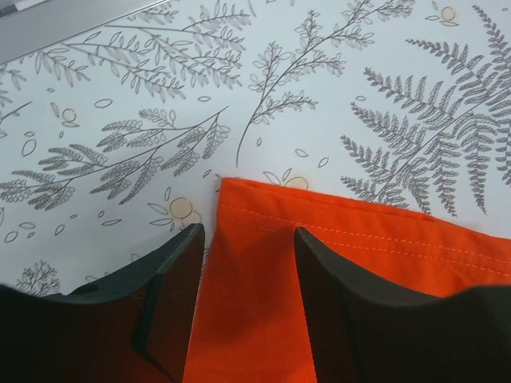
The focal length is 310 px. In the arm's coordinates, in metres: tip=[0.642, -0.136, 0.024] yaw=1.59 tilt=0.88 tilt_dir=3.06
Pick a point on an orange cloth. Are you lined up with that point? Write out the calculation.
Orange cloth: pixel (249, 334)
Where the gripper would land, going straight down: (245, 230)
Offset right in the image ≈ 0.002 m
Offset up in the image ≈ -0.053 m
Image right, in the arm's axes = (cos(yaw), sin(yaw)) = (cos(1.59), sin(1.59)) = (-0.019, 1.000)
Image up, in the arm's axes = (-sin(yaw), cos(yaw)) = (-1.000, -0.019)
Move = offset right * image right + offset up * image up = 0.002 * (-0.019, 1.000) + (-0.053) * (-1.000, -0.019) = (0.053, 0.003) m
Goal = tip + move = (0.642, -0.136) + (0.053, 0.003) = (0.695, -0.133) m
Length of the move = sqrt(0.053^2 + 0.003^2) = 0.053 m
Lined up (within 0.02 m)? 0.053 >= 0.02, so no
